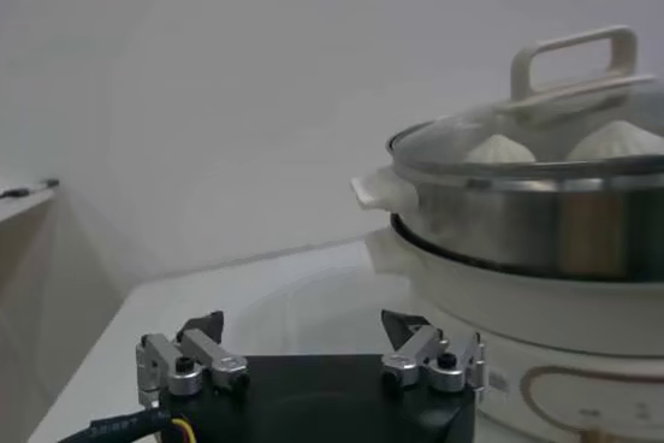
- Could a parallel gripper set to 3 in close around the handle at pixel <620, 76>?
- Yes
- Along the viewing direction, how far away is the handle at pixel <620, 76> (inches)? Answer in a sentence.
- The handle at pixel <620, 76> lies at roughly 12.0 in from the camera.
